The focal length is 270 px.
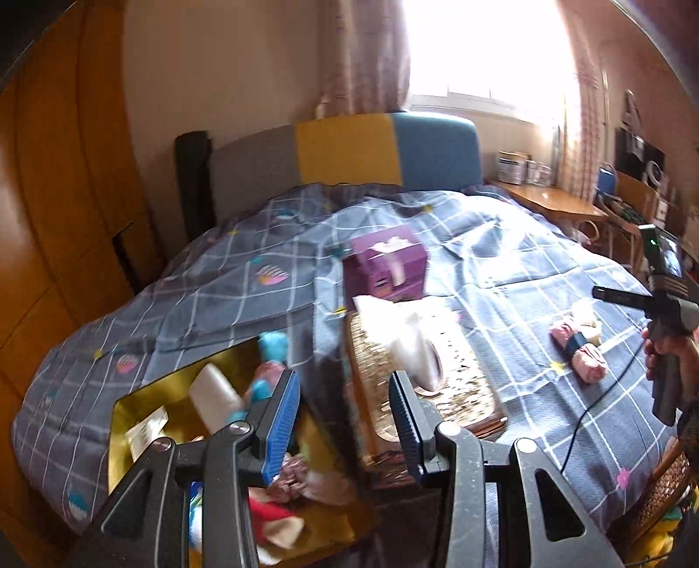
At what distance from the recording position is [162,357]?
16.05 inches

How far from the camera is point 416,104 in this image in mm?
1022

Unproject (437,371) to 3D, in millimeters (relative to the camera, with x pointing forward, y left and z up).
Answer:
(202, -76, -53)

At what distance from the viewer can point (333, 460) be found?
0.248m

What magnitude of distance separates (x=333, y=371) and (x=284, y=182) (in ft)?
2.715

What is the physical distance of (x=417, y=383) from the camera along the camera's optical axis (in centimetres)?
19.7

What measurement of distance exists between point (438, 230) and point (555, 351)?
1.522 feet

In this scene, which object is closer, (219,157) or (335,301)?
(335,301)

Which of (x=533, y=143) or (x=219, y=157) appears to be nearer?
(x=219, y=157)

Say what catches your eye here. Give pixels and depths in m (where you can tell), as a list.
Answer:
- wooden wardrobe (57,218)
- headboard (344,148): 0.887 m
- grey-blue checked quilt (502,261): 0.521 m

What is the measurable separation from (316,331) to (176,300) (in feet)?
1.313

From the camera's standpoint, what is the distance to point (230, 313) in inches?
19.05

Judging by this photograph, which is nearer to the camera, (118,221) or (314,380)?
(314,380)

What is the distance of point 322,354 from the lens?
363 millimetres

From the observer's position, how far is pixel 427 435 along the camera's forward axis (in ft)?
0.238

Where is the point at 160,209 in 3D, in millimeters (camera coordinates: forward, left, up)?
(1139, 981, 516)

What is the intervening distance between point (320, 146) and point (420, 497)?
1050mm

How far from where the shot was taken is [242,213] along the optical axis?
3.124 ft
